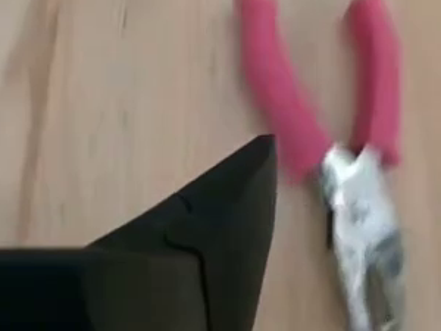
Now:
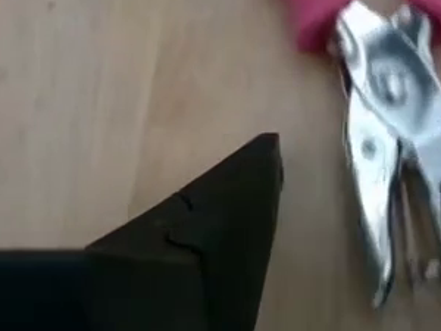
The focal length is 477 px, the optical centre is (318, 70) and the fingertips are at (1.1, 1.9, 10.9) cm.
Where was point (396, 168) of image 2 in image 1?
[365, 262]
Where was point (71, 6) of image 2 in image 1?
[110, 143]
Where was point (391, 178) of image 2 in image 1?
[364, 268]
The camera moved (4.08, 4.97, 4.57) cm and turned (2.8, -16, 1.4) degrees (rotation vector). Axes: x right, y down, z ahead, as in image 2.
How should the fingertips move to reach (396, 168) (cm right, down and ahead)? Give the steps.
Same point in image 1: (365, 262)
Lens distortion: small
Without the rotation = (365, 262) rotated by (-2.8, 16, -1.4) degrees = (516, 302)
Parallax in y = 302 - 168 = 134 px
Pixels from centre = 302 - 70 = 232 px
Depth = (focal length · move down - pixels from centre · move ahead) / parallax = (477 · 4.97 - 232 · 4.57) / 134 = (2370.69 - 1060.24) / 134 = 1310.45 / 134 = 9.8 cm
Right of the camera = (x - centre x) · depth / focal length = (396 - 318) · 9.8 / 477 = 1.6 cm
Down from the camera = (y - centre y) · depth / focal length = (168 - 70) · 9.8 / 477 = 2.0 cm
Offset = (right, down, depth) - fingertips = (1.6, 2.0, 9.8) - (1.1, 1.9, 10.9) = (0.5, 0.1, -1.1) cm
Between the fingers? yes
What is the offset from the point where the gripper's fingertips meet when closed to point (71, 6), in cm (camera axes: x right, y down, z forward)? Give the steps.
Same point in image 1: (110, 143)
Lens distortion: small
Without the rotation = (110, 143) rotated by (-2.8, 16, -1.4) degrees = (256, 164)
Parallax in x = 256 - 71 = 185 px
Pixels from centre = 256 - 318 = -62 px
Depth = (focal length · move right - pixels from centre · move ahead) / parallax = (477 · 4.08 - (-62) · 4.57) / 185 = (1946.16 - (-283.34)) / 185 = 2229.5 / 185 = 12.1 cm
Right of the camera = (x - centre x) · depth / focal length = (71 - 318) · 12.1 / 477 = -6.3 cm
Down from the camera = (y - centre y) · depth / focal length = (6 - 70) · 12.1 / 477 = -1.6 cm
Offset = (right, down, depth) - fingertips = (-6.3, -1.6, 12.1) - (1.1, 1.9, 10.9) = (-7.4, -3.5, 1.2) cm
Between the fingers? no
